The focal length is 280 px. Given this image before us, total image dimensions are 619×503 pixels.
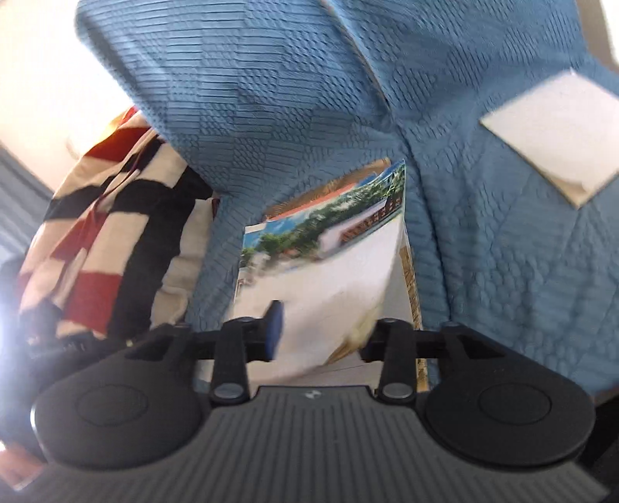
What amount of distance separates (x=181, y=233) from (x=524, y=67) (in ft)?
2.007

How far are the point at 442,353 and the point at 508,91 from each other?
15.81 inches

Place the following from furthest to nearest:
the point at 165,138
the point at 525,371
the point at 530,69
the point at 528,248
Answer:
the point at 165,138
the point at 530,69
the point at 528,248
the point at 525,371

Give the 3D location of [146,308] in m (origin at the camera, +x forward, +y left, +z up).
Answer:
(0.362, 0.248, -0.101)

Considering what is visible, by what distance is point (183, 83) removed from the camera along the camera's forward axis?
38.0 cm

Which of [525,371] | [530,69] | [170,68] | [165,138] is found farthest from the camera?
[165,138]

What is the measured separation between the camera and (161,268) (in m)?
0.414

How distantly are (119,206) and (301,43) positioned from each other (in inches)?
15.61

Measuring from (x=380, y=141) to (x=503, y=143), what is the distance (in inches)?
6.91

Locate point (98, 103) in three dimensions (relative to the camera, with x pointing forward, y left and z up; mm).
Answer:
(1466, 1571, 991)

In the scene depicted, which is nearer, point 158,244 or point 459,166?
point 459,166

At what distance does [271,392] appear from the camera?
5.6 cm

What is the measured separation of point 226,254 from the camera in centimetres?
44.7

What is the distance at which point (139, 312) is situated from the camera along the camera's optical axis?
350 millimetres

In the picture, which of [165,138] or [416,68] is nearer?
[416,68]

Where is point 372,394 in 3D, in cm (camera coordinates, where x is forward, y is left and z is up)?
(5.7, -1.3, -3.5)

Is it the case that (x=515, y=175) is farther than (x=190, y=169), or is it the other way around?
(x=190, y=169)

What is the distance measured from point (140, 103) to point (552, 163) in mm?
617

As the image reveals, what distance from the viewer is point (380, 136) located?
393 mm

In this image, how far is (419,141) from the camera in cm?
35.1

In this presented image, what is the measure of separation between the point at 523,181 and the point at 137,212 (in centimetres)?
55.0

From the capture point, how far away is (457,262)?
0.240m

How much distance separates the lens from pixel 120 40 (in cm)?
31.0
